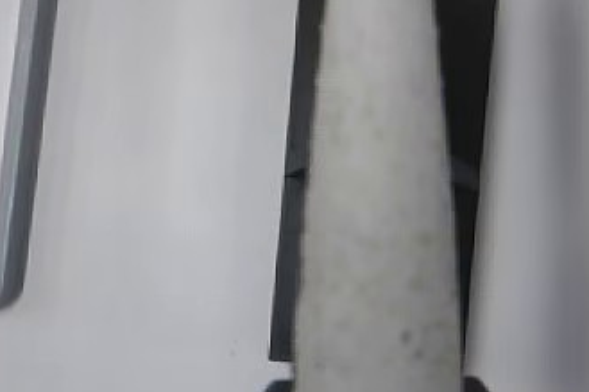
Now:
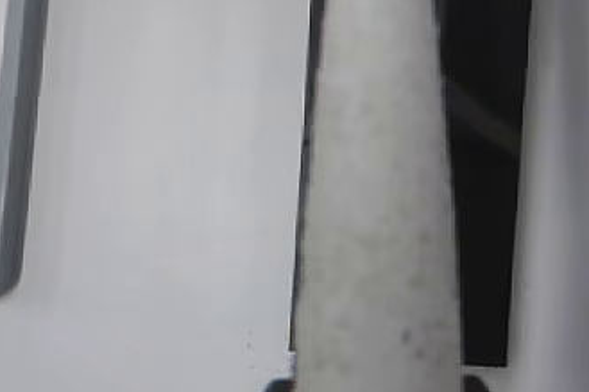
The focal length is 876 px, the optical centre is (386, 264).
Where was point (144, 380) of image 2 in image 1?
[135, 385]
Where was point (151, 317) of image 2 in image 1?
[143, 328]
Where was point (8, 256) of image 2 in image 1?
[12, 270]
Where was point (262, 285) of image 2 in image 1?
[245, 300]
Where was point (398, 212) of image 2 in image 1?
moved
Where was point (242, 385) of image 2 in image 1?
[225, 391]
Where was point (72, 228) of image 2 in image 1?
[72, 246]
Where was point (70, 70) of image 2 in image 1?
[72, 102]
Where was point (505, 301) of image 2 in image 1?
[463, 319]
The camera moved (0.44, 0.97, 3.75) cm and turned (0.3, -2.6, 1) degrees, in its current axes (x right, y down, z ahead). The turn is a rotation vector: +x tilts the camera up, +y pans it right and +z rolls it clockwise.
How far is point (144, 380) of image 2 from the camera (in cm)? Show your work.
Match in image 1: (135, 385)
Lens distortion: small
Without the rotation = (135, 385) rotated by (-0.3, 2.6, -1) degrees = (179, 392)
Parallax in x = 179 - 144 = 35 px
Pixels from centre = 179 - 386 = -207 px
Depth = (focal length × move right - pixels from centre × move ahead) / parallax = (876 × 0.44 - (-207) × 3.75) / 35 = (385.44 - (-776.25)) / 35 = 1161.69 / 35 = 33.2 cm
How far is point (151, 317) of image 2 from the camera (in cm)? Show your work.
Match in image 1: (143, 328)
Lens distortion: small
Without the rotation = (143, 328) rotated by (-0.3, 2.6, -1) degrees = (186, 336)
Parallax in x = 186 - 151 = 35 px
Pixels from centre = 186 - 386 = -200 px
Depth = (focal length × move right - pixels from centre × move ahead) / parallax = (876 × 0.44 - (-200) × 3.75) / 35 = (385.44 - (-750)) / 35 = 1135.44 / 35 = 32.4 cm
